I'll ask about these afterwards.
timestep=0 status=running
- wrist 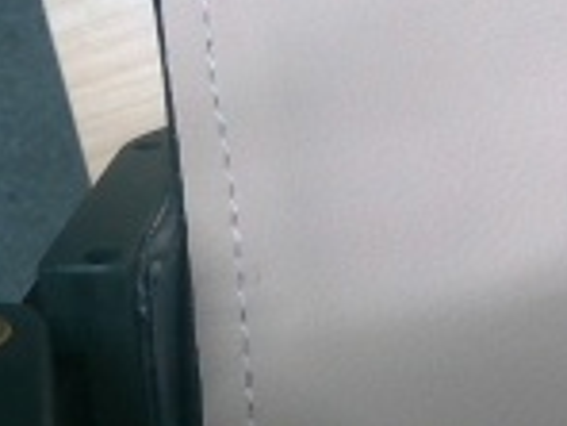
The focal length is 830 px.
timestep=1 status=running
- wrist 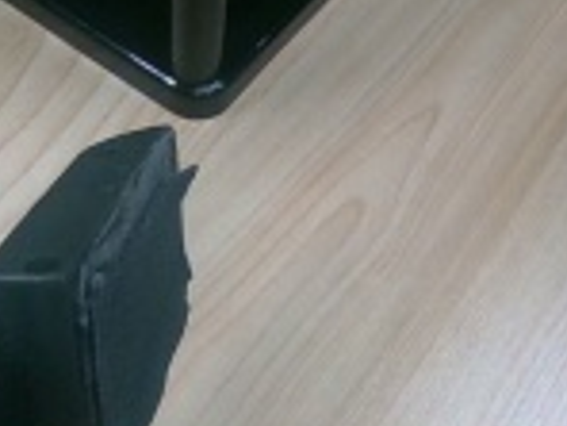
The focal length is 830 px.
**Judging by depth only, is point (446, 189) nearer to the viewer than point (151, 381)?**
no

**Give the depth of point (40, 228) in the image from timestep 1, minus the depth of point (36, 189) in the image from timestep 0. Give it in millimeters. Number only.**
-1015

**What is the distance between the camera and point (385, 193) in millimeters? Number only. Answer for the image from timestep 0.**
84

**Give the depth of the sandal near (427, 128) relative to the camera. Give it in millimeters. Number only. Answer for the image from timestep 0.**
84

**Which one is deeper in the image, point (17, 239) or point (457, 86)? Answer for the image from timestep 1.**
point (457, 86)

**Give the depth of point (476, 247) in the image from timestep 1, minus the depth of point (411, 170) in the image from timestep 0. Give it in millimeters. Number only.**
178

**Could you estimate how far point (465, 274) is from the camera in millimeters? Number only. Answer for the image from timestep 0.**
82

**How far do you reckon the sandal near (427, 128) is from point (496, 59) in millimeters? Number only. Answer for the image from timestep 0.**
10

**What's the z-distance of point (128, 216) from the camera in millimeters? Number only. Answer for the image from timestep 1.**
88

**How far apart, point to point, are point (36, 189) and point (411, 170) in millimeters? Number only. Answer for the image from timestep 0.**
1068

